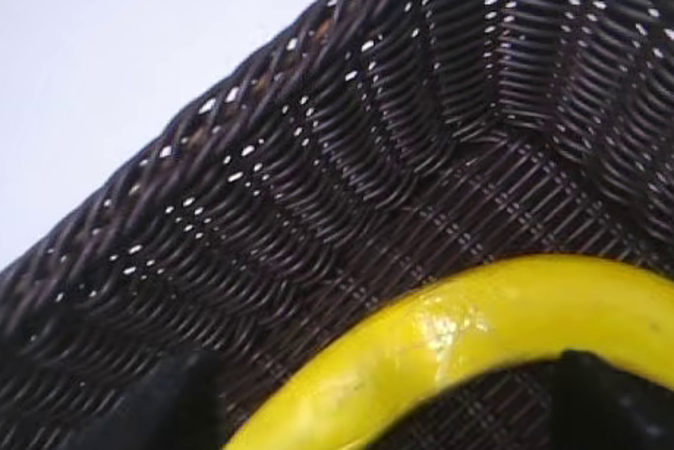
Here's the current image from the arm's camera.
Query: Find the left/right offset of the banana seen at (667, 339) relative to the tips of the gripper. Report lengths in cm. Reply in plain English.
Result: Roughly 8.6 cm to the right for the banana seen at (667, 339).
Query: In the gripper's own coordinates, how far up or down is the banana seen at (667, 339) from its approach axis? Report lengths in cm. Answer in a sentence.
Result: The up/down offset of the banana seen at (667, 339) from the tool axis, in the gripper's frame, is 3.9 cm down.
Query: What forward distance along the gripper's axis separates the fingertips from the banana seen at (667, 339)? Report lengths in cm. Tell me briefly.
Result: 8.9 cm more.
